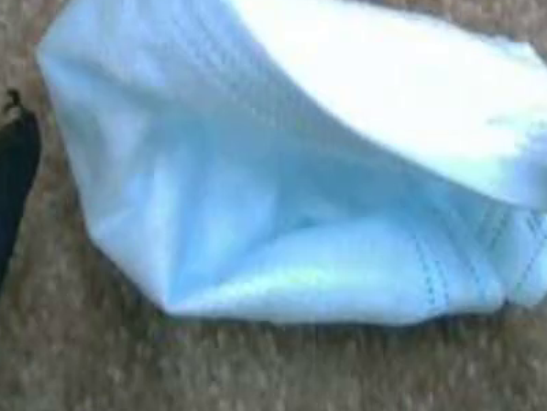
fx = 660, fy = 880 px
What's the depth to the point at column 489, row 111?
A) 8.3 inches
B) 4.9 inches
B)
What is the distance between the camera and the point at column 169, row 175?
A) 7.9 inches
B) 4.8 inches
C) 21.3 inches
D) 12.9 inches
B)
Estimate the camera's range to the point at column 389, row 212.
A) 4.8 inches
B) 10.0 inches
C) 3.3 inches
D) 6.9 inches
A)
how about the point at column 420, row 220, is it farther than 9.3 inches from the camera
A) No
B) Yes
A)
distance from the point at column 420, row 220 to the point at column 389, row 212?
0.2 inches
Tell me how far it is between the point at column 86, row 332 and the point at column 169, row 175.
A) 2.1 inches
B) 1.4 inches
B)
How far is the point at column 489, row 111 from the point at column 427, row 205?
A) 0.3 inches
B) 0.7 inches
B)
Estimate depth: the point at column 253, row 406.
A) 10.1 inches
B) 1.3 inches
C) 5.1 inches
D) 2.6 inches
C)
